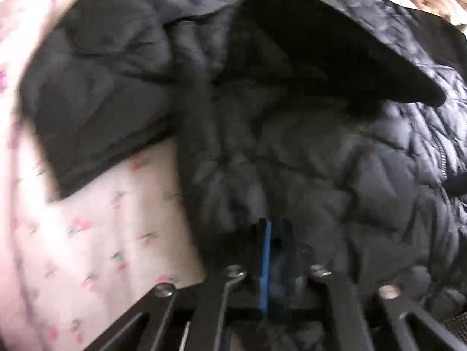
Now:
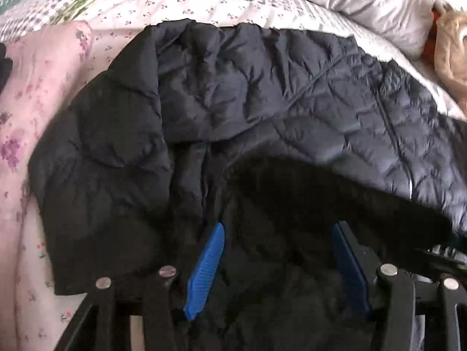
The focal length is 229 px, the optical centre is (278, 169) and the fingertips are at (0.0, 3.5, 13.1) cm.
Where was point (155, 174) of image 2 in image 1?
[153, 43]
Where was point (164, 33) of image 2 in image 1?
out of view
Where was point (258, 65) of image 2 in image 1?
out of view
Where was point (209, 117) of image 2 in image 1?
[189, 1]
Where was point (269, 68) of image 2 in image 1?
out of view
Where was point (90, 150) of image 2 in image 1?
[83, 48]
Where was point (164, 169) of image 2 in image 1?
[160, 39]
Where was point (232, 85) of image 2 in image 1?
out of view
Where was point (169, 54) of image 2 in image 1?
out of view
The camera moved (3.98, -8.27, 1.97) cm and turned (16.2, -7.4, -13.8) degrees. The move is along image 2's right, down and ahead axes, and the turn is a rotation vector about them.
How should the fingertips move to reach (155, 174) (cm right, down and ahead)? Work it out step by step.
Same point in image 1: (153, 43)
Lens distortion: too large to triangulate
Depth by eye ~ 17.0 cm
Right of the camera ~ -10.2 cm
Down from the camera ~ 0.4 cm
Offset = (right, down, depth) - fingertips = (-10.2, 0.4, 17.0) - (0.0, 3.5, 13.1) = (-10.2, -3.1, 3.9) cm
Would the fingertips close on that exact spot? no
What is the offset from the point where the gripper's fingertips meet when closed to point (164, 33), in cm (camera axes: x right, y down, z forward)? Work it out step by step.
Same point in image 1: out of view, so can't triangulate
Depth by eye ~ 20.2 cm
Right of the camera ~ -12.9 cm
Down from the camera ~ -15.3 cm
Offset = (right, down, depth) - fingertips = (-12.9, -15.3, 20.2) - (0.0, 3.5, 13.1) = (-12.9, -18.8, 7.1) cm
Would the fingertips close on that exact spot? no
